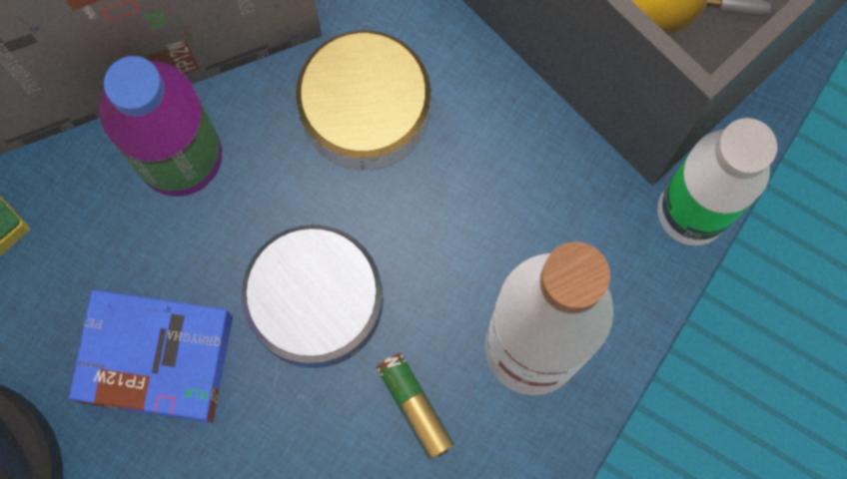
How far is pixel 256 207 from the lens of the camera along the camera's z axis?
0.816 metres

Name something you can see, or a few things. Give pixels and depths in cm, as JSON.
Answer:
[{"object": "box", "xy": [151, 356], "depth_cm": 76.6}, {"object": "bottle", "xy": [717, 182], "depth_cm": 70.0}]

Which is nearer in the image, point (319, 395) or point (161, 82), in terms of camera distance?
point (161, 82)

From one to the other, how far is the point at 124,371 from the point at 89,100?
17.1 cm

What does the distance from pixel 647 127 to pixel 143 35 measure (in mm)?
299

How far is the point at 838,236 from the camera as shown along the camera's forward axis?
5.248ft

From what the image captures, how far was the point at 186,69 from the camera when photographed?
807mm

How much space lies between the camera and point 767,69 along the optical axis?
78.3 cm

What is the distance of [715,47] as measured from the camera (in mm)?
837

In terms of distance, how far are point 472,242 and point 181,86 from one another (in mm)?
210

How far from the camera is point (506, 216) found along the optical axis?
2.672ft

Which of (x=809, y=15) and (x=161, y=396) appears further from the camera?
(x=161, y=396)

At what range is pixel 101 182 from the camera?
0.819m

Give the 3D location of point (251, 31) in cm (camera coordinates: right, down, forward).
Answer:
(-10.7, -12.9, 79.1)

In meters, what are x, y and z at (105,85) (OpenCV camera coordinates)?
(-0.172, -0.083, 0.690)

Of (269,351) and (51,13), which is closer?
(51,13)

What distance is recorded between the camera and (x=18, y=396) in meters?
0.765

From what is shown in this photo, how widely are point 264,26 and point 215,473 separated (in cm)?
27.7
